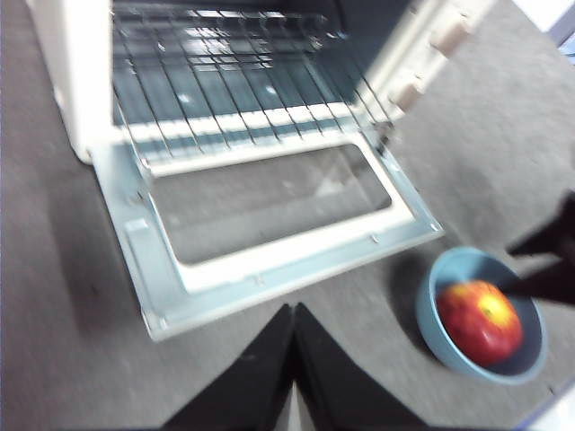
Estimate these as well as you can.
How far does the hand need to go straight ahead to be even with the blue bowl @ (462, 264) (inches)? It's 10 in.
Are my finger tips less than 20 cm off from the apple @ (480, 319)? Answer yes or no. no
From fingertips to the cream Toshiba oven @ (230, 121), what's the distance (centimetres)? I estimate 28 cm.
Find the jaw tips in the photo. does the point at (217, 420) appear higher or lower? The point at (217, 420) is lower in the photo.
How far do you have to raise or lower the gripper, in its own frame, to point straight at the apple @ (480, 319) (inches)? For the arm to point straight at the apple @ (480, 319), its up/down shift in the end effector's frame is 5 in down.
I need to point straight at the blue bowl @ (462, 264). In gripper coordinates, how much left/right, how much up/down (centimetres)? It's 16 cm to the right and 11 cm down in the gripper's frame.
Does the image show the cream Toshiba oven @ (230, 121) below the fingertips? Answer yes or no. No.
